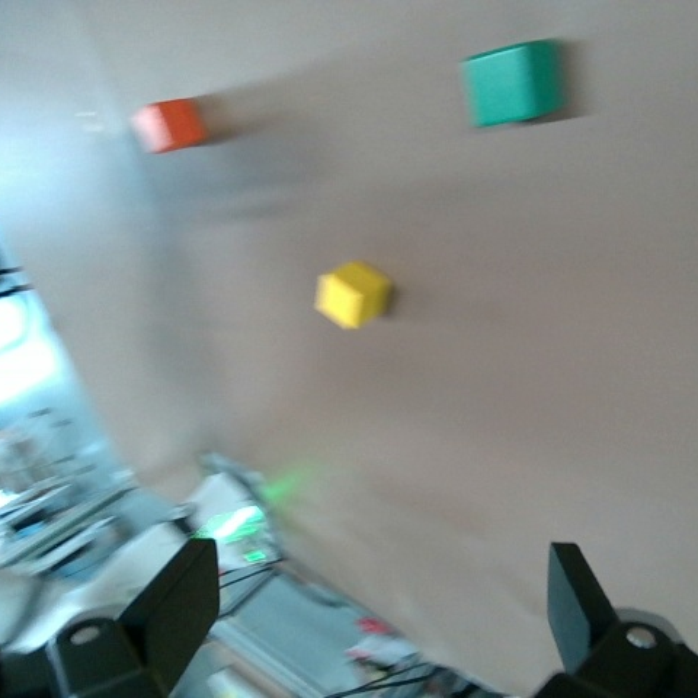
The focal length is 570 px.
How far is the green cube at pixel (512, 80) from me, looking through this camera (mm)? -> 389 mm.
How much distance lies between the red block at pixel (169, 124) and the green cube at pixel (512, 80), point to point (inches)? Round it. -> 19 in.
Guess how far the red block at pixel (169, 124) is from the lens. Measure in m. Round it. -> 0.67 m.
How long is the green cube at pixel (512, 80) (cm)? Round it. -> 7 cm.
